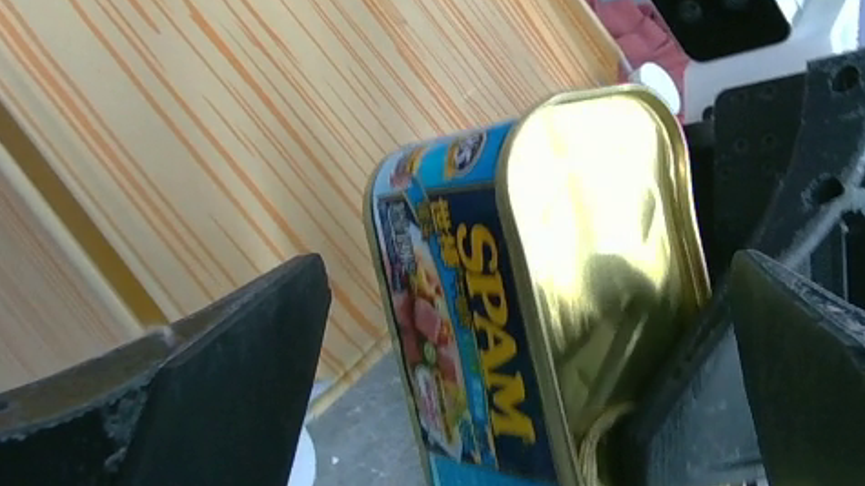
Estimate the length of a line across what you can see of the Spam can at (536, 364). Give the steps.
Actual size ≈ 5.7 cm
Opposite edges: (406, 386), (675, 341)
Size in the image = √((675 - 406)² + (386 - 341)²) = 273 px
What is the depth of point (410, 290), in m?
0.145
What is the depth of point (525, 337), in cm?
12.4
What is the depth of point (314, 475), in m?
0.499
